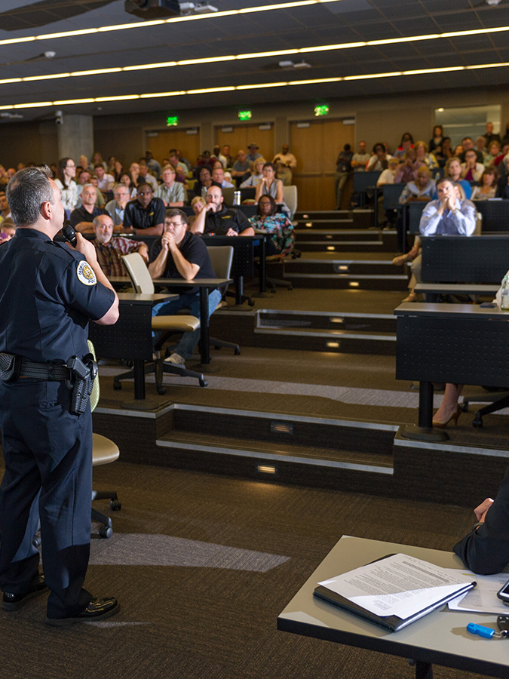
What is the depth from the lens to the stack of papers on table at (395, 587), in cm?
146.5
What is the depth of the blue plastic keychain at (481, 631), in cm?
132.6
